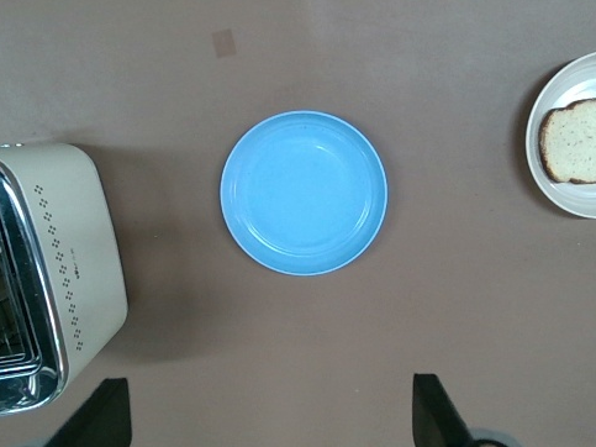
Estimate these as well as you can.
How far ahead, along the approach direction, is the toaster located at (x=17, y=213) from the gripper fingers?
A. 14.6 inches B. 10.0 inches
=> B. 10.0 inches
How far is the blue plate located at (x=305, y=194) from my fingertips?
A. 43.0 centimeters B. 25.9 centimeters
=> A. 43.0 centimeters
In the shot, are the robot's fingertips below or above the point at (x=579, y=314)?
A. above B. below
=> B. below
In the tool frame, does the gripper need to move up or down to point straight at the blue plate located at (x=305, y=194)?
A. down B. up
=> B. up
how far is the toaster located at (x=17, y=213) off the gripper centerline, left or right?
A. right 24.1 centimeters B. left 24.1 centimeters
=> B. left 24.1 centimeters
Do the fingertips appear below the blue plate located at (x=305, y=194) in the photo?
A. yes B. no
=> A. yes
